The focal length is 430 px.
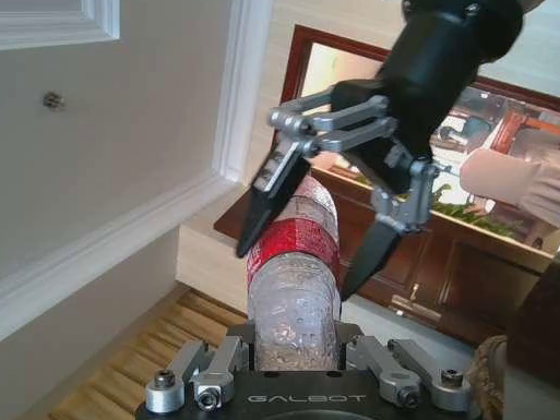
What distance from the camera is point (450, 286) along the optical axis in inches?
80.77

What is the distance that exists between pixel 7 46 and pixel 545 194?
2.200 m

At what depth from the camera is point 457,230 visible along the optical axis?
2048 mm

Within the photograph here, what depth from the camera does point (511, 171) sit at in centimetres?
201.3

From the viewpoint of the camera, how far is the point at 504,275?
6.624 feet

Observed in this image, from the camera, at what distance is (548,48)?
1.705m

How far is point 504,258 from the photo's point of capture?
6.627 ft

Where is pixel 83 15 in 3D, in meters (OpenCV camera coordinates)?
(-0.734, -0.724, 1.622)

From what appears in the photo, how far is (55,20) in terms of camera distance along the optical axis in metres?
1.520

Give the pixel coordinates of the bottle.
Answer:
(294,284)

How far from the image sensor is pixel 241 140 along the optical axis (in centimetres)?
265.3

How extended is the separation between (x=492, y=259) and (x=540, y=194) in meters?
0.356

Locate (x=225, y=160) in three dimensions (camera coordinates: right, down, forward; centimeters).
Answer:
(-35.1, -31.3, 277.4)

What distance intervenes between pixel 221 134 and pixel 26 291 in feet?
4.594

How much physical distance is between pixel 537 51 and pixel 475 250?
873 mm
